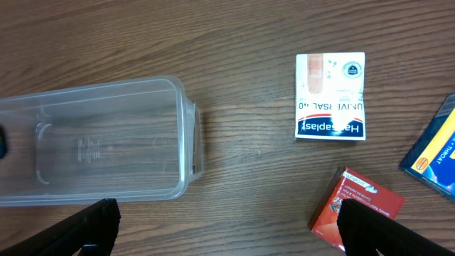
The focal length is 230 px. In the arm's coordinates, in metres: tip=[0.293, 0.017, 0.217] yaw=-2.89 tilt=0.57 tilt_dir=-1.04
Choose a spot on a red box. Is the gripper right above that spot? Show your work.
Red box: at (351, 185)
Going straight down, the gripper lands at: (254, 171)
Gap right in the image ≈ 0.114 m
Gap up in the image ≈ -0.012 m
Image right, in the arm's axes = (cos(yaw), sin(yaw)) = (cos(-2.89), sin(-2.89)) = (-0.969, -0.249)
Image up, in the arm's axes = (-sin(yaw), cos(yaw)) = (0.249, -0.969)
Move = gap right × image right + gap up × image up = 0.114 × (-0.969, -0.249) + (-0.012) × (0.249, -0.969) = (-0.113, -0.017) m
Target = tip + move = (0.293, 0.017) + (-0.113, -0.017) = (0.180, 0.000) m
Distance to move = √((-0.113)² + (-0.017)²) = 0.114 m
Lined up (within 0.02 m)? 0.114 ≥ 0.02, so no
